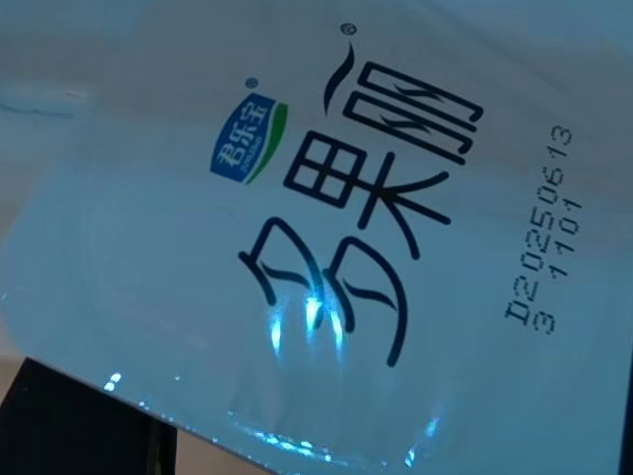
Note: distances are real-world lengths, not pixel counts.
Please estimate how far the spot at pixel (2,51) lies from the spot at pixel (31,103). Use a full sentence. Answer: From the spot at pixel (2,51) to the spot at pixel (31,103) it is 0.018m.
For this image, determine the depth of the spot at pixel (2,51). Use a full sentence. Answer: The depth of the spot at pixel (2,51) is 0.178m.
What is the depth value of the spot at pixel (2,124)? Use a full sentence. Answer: The spot at pixel (2,124) is at a depth of 0.173m.
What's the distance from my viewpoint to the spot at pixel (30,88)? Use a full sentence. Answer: The distance from the camera to the spot at pixel (30,88) is 0.175m.
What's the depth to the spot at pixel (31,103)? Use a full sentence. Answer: From the viewpoint of this photo, the spot at pixel (31,103) is 0.174m away.
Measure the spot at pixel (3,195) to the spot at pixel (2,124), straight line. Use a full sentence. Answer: Taking depth into account, the spot at pixel (3,195) and the spot at pixel (2,124) are 0.018m apart.
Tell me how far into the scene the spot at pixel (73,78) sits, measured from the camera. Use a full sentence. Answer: The distance from the camera to the spot at pixel (73,78) comes out to 0.176m.
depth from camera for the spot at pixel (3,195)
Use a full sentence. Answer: The spot at pixel (3,195) appears at a camera distance of 0.171m.
